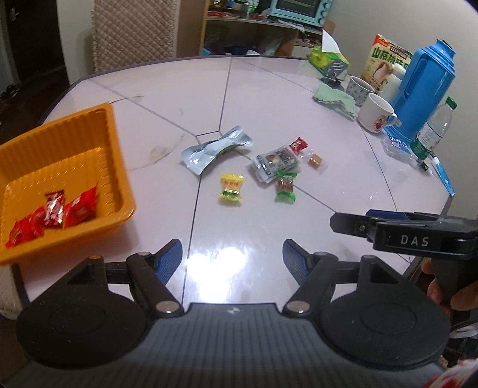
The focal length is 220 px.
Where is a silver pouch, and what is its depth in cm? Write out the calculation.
Location: (215, 149)
Edge pixels: (185, 166), (245, 132)
Span in pixels = sqrt((245 - 185)**2 + (166 - 132)**2) = 69 px
Physical span ~ 11.1 cm
Depth = focal length * physical span / span in pixels = 220 * 11.1 / 69 = 35.4 cm
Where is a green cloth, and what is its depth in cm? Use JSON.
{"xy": [335, 100], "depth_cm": 51.0}
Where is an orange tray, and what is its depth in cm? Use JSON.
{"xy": [113, 155], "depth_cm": 23.8}
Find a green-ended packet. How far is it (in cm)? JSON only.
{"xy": [285, 188], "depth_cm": 32.0}
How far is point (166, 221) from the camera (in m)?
0.28
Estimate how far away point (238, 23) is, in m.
1.22
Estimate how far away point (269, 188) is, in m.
0.34
